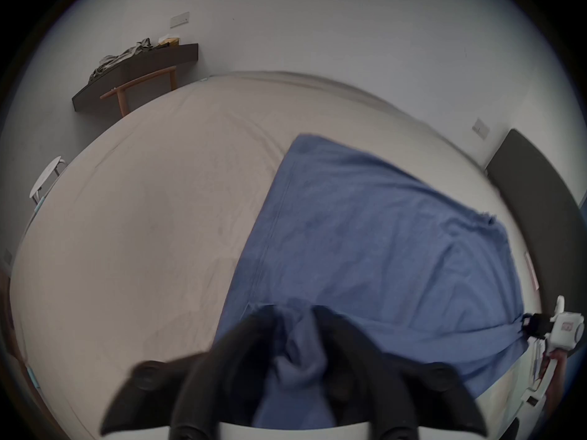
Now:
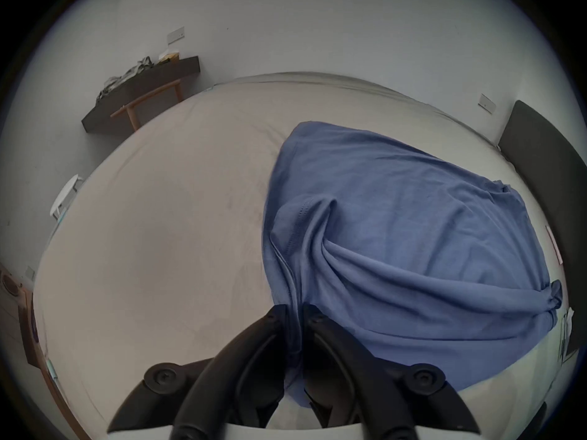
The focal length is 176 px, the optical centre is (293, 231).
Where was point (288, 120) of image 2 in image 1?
[285, 128]
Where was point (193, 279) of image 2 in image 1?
[181, 312]
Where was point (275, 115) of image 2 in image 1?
[272, 121]
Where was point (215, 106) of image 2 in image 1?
[209, 101]
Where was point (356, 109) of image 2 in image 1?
[354, 124]
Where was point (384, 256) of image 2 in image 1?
[377, 297]
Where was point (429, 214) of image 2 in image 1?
[421, 250]
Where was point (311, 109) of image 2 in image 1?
[310, 119]
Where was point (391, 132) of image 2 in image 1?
[388, 153]
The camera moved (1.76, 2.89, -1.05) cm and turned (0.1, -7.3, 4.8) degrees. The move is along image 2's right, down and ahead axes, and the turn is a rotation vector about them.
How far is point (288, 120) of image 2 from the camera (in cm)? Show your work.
In image 1: (285, 128)
Lens distortion: too large to triangulate
Depth ≈ 30.3 cm
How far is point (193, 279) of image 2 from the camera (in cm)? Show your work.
In image 1: (181, 312)
Lens distortion: too large to triangulate
Depth ≈ 12.8 cm
